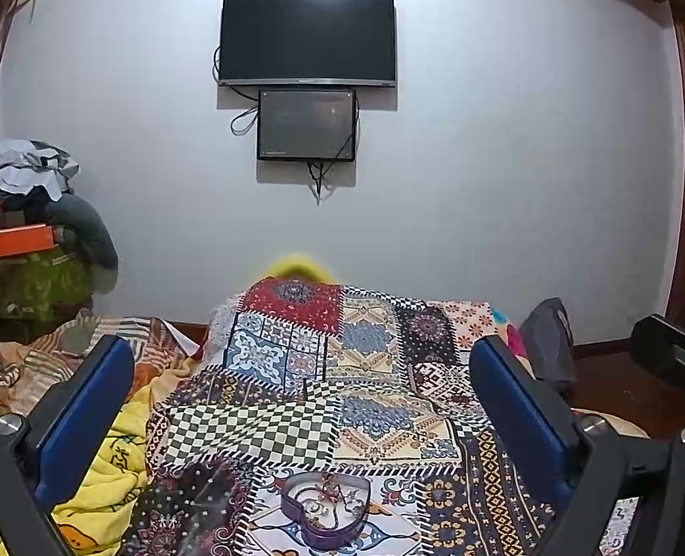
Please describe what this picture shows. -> The picture shows a room in which a gripper with blue pads faces a patchwork-patterned cloth bearing an open heart-shaped container of small items, with dark screens mounted on a pale wall behind it and piled fabrics to the left.
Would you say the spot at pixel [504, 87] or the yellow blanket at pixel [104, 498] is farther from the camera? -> spot at pixel [504, 87]
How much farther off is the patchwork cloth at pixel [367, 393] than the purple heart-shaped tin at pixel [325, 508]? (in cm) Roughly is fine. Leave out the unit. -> 29
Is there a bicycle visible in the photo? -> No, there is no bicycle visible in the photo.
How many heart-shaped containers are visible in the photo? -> There is one heart-shaped container visible.
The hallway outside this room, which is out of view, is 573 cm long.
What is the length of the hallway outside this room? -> The hallway outside this room is 573 cm long.
